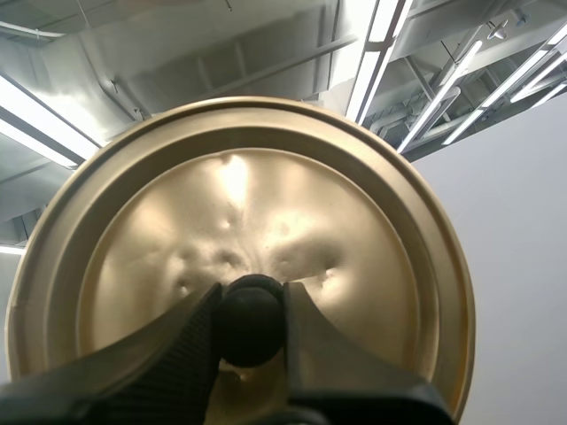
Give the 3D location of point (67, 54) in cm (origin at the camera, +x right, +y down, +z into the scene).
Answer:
(-121.4, -86.0, 186.4)

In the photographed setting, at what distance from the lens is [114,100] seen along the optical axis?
2172 millimetres

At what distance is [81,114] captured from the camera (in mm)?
2181

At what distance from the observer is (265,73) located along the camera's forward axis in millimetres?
2397

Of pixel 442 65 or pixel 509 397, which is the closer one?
pixel 509 397

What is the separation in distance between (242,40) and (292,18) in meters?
0.339

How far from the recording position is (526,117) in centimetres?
68.8

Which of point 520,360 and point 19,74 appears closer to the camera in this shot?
point 520,360

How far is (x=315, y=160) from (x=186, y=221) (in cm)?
6.0

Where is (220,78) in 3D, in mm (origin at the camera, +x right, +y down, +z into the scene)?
(-466, -892, 2299)

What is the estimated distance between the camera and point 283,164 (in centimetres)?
15.0

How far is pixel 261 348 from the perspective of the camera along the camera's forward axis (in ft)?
0.370

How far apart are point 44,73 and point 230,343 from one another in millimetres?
2388

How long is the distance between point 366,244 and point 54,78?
2.394m

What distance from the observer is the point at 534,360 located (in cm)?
45.4

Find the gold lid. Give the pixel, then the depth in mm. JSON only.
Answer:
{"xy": [354, 222], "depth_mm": 145}

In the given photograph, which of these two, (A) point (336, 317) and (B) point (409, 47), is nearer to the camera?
(A) point (336, 317)

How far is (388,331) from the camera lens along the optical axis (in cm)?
13.9
